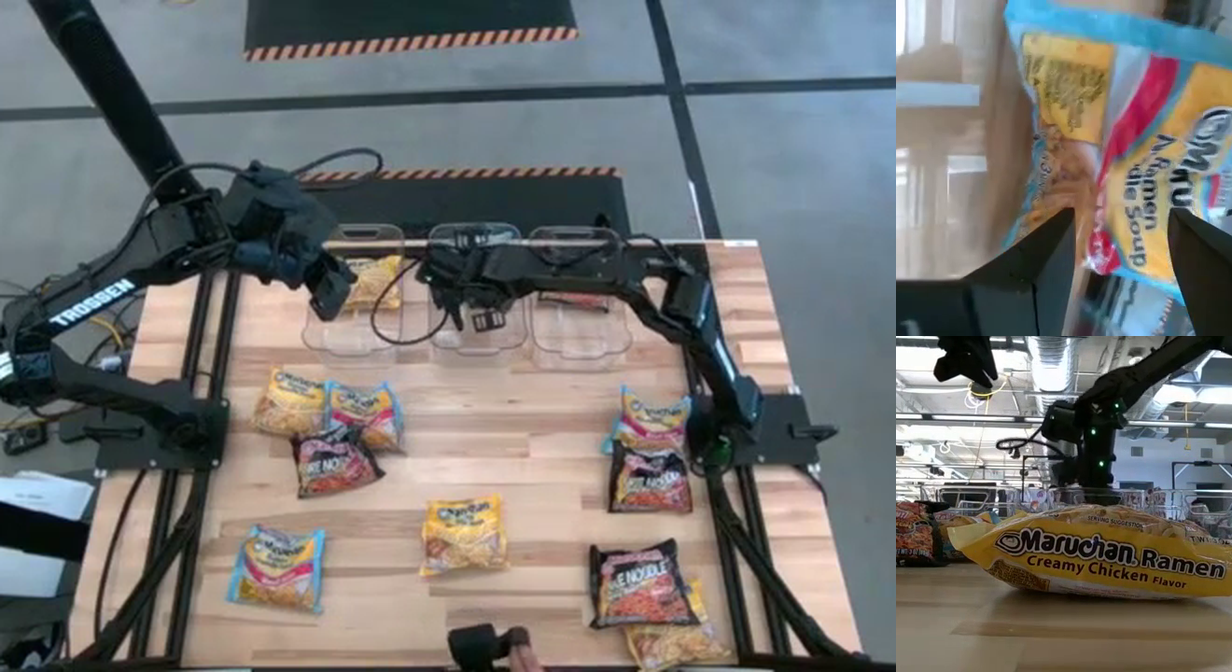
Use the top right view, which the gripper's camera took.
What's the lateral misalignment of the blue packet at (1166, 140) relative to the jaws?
It comes to 1.8 centimeters right.

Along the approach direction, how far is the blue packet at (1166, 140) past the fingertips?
About 2.6 centimeters, forward only.

